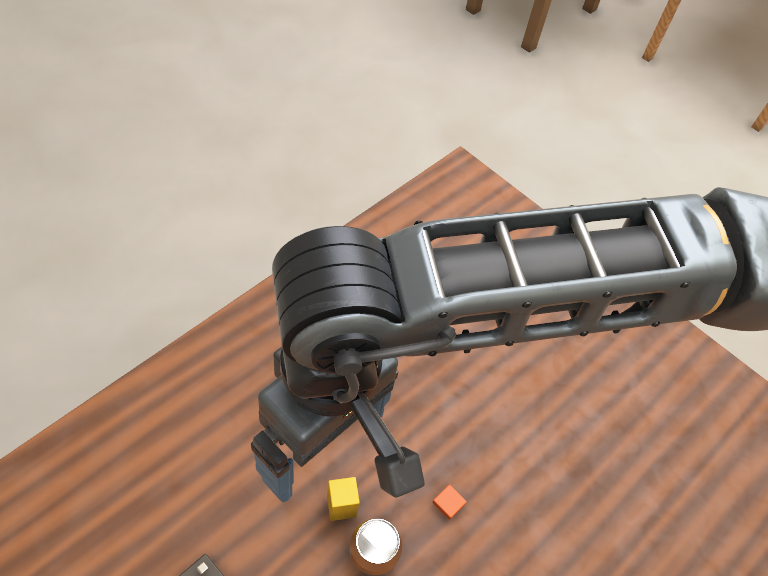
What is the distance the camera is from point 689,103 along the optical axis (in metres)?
2.458

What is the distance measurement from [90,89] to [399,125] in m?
0.942

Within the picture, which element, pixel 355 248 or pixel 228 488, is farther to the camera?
pixel 228 488

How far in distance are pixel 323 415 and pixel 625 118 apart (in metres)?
2.151

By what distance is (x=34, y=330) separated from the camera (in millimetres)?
1750

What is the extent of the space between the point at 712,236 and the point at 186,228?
1690 millimetres

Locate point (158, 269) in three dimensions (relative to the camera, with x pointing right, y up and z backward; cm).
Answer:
(-57.8, 4.7, -188.1)

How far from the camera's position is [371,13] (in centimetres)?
256.6

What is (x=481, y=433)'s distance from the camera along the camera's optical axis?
89.8 centimetres

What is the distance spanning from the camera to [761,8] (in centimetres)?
281.8

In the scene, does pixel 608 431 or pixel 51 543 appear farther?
pixel 608 431

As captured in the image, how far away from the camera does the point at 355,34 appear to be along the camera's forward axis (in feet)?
8.176

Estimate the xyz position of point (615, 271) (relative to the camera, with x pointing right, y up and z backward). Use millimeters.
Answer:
(140, 10, -445)

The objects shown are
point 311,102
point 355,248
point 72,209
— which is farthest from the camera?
point 311,102

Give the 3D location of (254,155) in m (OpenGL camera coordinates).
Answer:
(-0.376, 0.385, -2.135)

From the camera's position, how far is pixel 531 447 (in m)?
0.894

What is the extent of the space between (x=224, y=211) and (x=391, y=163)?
0.511 m

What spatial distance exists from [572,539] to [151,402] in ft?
1.694

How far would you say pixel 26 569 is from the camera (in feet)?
2.501

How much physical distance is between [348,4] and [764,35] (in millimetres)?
1541

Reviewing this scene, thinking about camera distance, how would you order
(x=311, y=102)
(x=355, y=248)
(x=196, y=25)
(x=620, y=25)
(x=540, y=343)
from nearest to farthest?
1. (x=355, y=248)
2. (x=540, y=343)
3. (x=311, y=102)
4. (x=196, y=25)
5. (x=620, y=25)

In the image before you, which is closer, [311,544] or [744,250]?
[744,250]

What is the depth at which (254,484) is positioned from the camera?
0.835 meters
